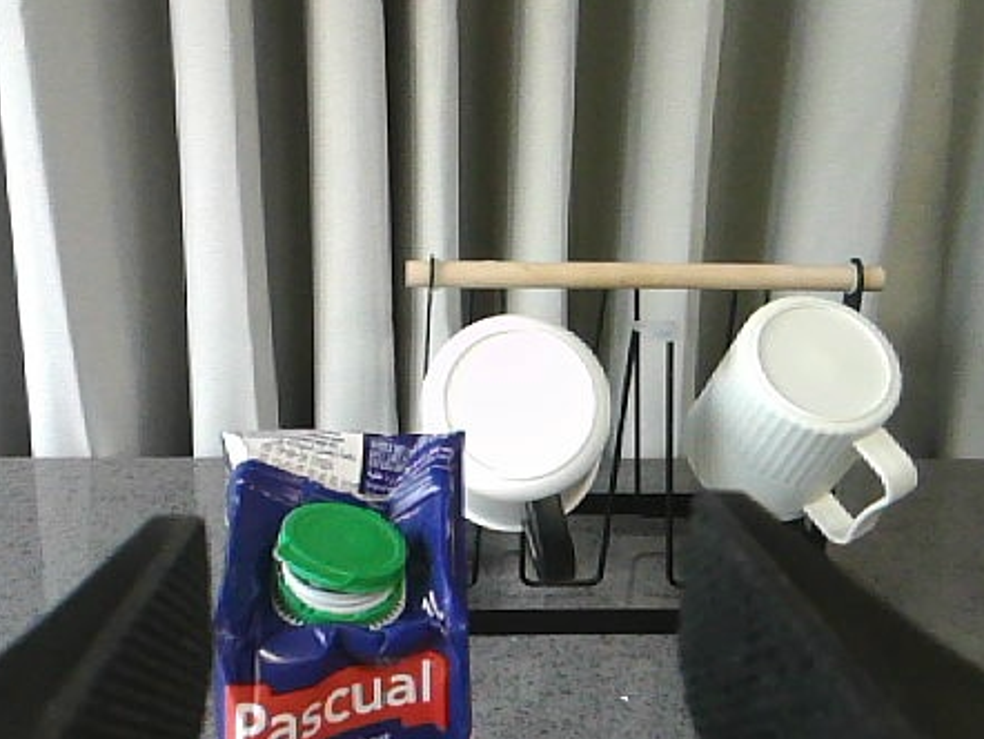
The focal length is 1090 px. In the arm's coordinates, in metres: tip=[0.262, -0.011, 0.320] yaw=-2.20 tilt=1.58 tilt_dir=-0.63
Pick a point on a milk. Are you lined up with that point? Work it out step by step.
Milk: at (346, 702)
Where the gripper would land, going straight down: below the picture
Gap right in the picture ≈ -0.021 m
Gap up in the picture ≈ 0.101 m
Picture right, in the arm's axes = (cos(yaw), sin(yaw)) = (cos(-2.20), sin(-2.20)) = (-0.589, -0.808)
Picture up, in the arm's axes = (-sin(yaw), cos(yaw)) = (0.808, -0.589)
Move = gap right × picture right + gap up × picture up = -0.021 × (-0.589, -0.808) + 0.101 × (0.808, -0.589) = (0.094, -0.043) m
Target = tip + move = (0.262, -0.011) + (0.094, -0.043) = (0.356, -0.054) m
Length of the move = √(0.094² + (-0.043)²) = 0.103 m
Lined up (within 0.02 m)? 0.103 ≥ 0.02, so no
